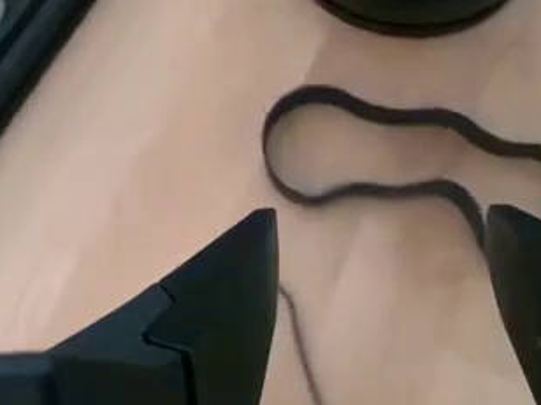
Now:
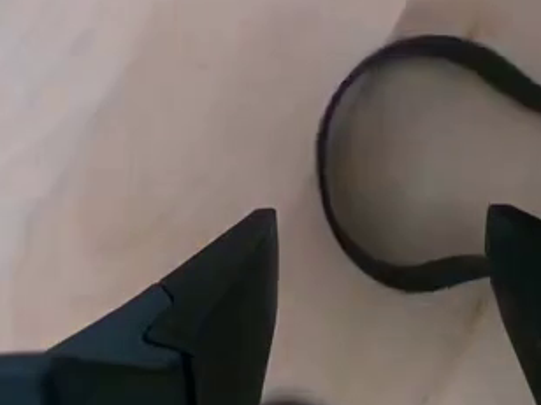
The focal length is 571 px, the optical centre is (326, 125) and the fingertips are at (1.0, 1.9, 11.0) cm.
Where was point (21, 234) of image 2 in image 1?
[112, 209]
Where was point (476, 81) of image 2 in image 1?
[340, 109]
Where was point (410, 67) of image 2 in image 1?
[306, 108]
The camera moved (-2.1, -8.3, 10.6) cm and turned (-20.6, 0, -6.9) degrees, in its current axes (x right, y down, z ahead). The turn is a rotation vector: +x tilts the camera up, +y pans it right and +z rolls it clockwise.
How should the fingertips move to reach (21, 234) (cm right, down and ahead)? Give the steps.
In image 1: (112, 209)
Lens distortion: small
Corrected for the turn = (112, 209) rotated by (20.6, 0, 6.9) degrees = (112, -26)
Disparity in y = -26 - 234 = -260 px
Pixels from centre = -26 - 125 = -151 px
Depth = (focal length * move down - pixels from centre * move ahead) / disparity = (571 * (-8.3) - (-151) * 10.6) / (-260) = (-4739.3 - (-1600.6)) / (-260) = -3138.7 / (-260) = 12.1 cm
Right of the camera = (x - centre x) * depth / focal length = (21 - 326) * 12.1 / 571 = -6.5 cm
Down from the camera = (y - centre y) * depth / focal length = (234 - 125) * 12.1 / 571 = 2.3 cm
Offset = (right, down, depth) - fingertips = (-6.5, 2.3, 12.1) - (1.0, 1.9, 11.0) = (-7.5, 0.4, 1.1) cm
Would closing now pinch that exact spot? no
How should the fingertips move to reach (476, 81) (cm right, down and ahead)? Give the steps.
In image 1: (340, 109)
Lens distortion: small
Corrected for the turn = (340, 109) rotated by (20.6, 0, 6.9) degrees = (356, -105)
Disparity in y = -105 - 81 = -186 px
Pixels from centre = -105 - 125 = -230 px
Depth = (focal length * move down - pixels from centre * move ahead) / disparity = (571 * (-8.3) - (-230) * 10.6) / (-186) = (-4739.3 - (-2438)) / (-186) = -2301.3 / (-186) = 12.4 cm
Right of the camera = (x - centre x) * depth / focal length = (476 - 326) * 12.4 / 571 = 3.3 cm
Down from the camera = (y - centre y) * depth / focal length = (81 - 125) * 12.4 / 571 = -1.0 cm
Offset = (right, down, depth) - fingertips = (3.3, -1.0, 12.4) - (1.0, 1.9, 11.0) = (2.3, -2.9, 1.4) cm
Would closing now pinch that exact spot? no
